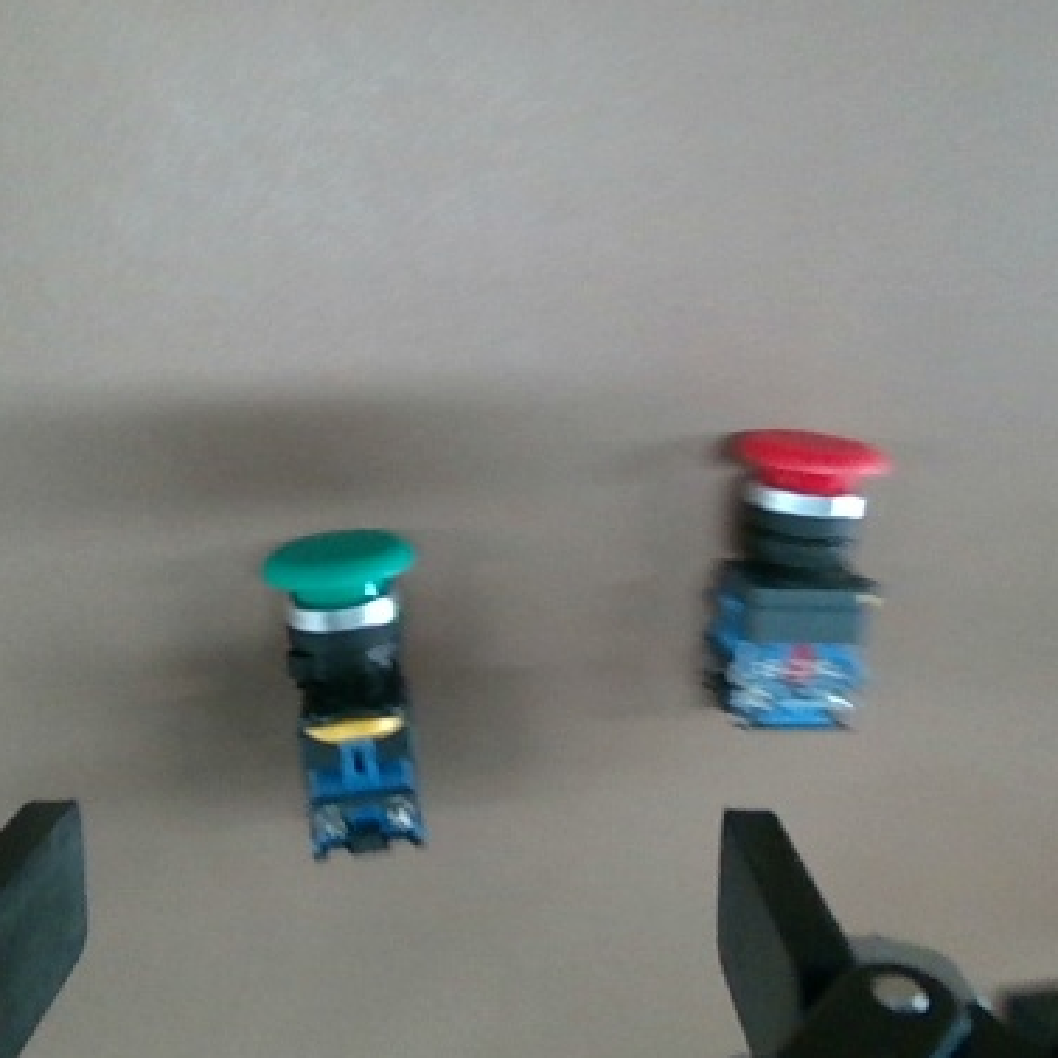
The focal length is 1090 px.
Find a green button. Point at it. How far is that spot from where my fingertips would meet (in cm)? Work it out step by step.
Where the fingertips would meet: pixel (412, 837), depth ≈ 16.4 cm
Green button: pixel (343, 680), depth ≈ 27.7 cm
Ahead = object depth - fingertip depth = 27.7 - 16.4 = 11.3 cm
Right of the fingertips ≈ -2.5 cm
Down from the fingertips ≈ 0.1 cm
Total distance = √(ahead² + right² + down²) = √(11.3² + (-2.5)² + 0.1²) = 11.6 cm
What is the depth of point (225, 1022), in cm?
31.4
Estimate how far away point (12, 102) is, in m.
0.271
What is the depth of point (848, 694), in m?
0.294
